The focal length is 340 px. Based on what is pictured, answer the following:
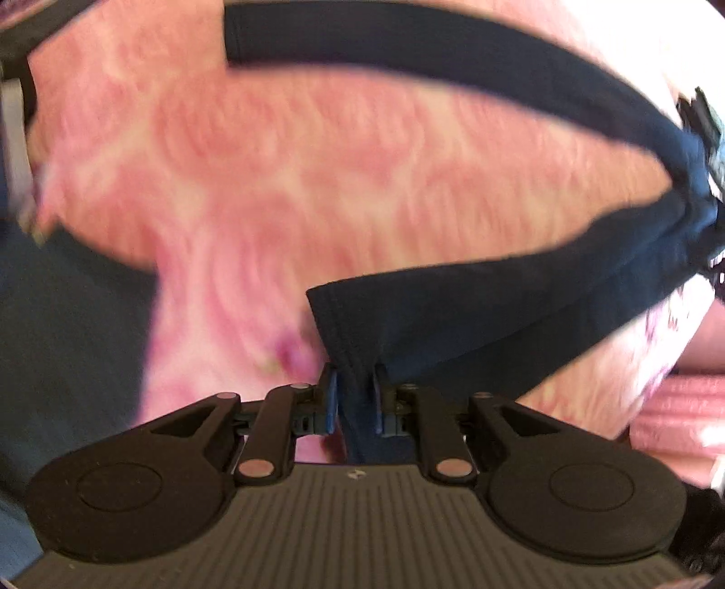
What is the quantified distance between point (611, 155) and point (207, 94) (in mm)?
488

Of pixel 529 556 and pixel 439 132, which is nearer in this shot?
pixel 529 556

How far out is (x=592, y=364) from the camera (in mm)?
260

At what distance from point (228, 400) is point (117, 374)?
145 millimetres

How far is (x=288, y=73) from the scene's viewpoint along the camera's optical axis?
24.3 cm

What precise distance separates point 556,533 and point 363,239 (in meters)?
0.21

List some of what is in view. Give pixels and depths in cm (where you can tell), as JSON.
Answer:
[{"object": "folded pink ribbed cloth", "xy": [680, 417]}, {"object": "pink floral bedspread", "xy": [317, 181], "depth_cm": 23.4}, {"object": "dark navy garment", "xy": [499, 326]}]

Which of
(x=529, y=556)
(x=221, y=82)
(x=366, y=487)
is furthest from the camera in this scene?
(x=221, y=82)

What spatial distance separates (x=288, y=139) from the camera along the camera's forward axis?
0.769ft

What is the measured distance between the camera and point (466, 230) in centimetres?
25.6

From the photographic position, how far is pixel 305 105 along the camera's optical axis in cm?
24.3

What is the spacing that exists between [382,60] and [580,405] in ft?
1.24

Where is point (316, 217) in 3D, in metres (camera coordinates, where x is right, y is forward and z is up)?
(-0.030, 0.229, 0.055)

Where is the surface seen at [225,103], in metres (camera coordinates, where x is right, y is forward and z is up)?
(-0.110, 0.227, 0.158)

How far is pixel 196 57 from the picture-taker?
22.8 centimetres

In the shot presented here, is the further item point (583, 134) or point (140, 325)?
point (583, 134)

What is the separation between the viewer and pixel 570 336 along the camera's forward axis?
0.25 m

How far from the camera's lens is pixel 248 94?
0.764ft
